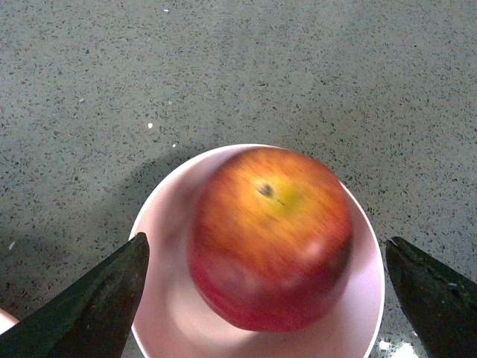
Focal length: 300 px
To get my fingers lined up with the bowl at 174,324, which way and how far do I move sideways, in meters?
0.039 m to the left

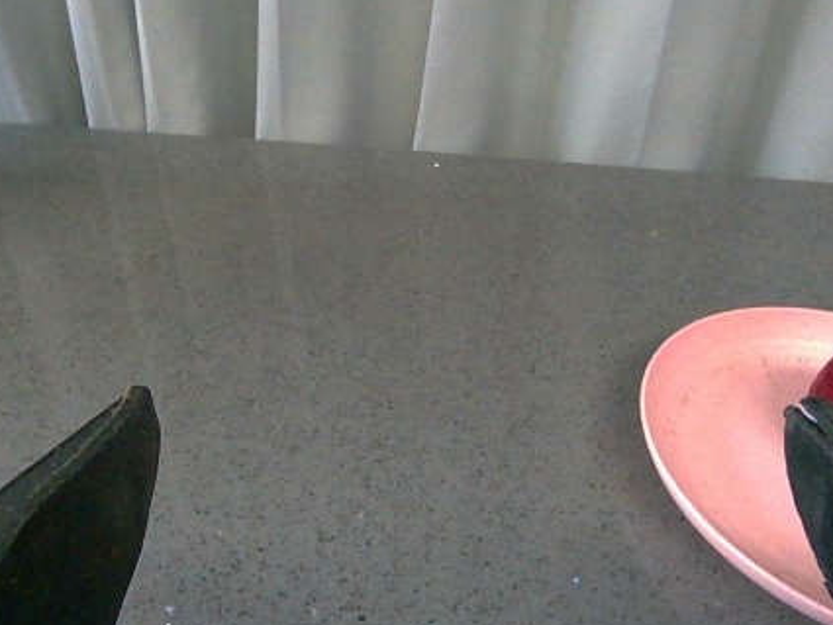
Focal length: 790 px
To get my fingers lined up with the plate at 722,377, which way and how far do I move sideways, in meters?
0.186 m to the right

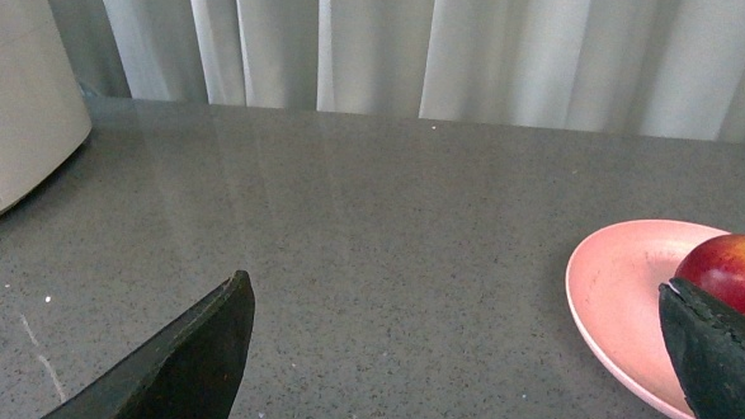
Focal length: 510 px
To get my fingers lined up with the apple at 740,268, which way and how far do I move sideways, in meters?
0.237 m to the right

